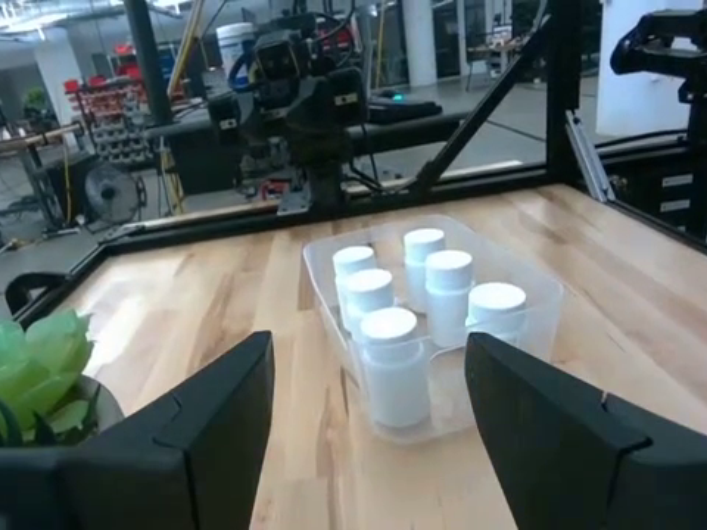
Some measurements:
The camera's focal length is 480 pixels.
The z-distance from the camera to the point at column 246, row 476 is 8 centimetres.
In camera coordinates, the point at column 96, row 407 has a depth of 16 centimetres.
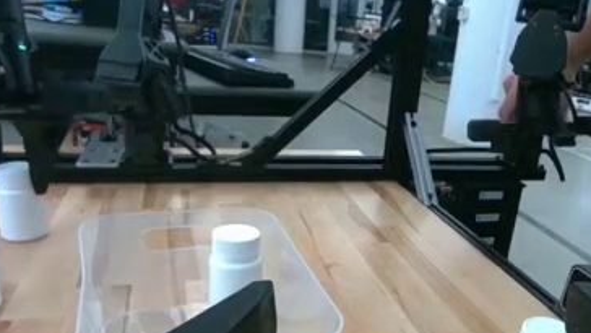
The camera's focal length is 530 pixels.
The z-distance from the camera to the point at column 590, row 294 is 9 centimetres.
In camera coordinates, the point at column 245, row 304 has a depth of 9 centimetres.
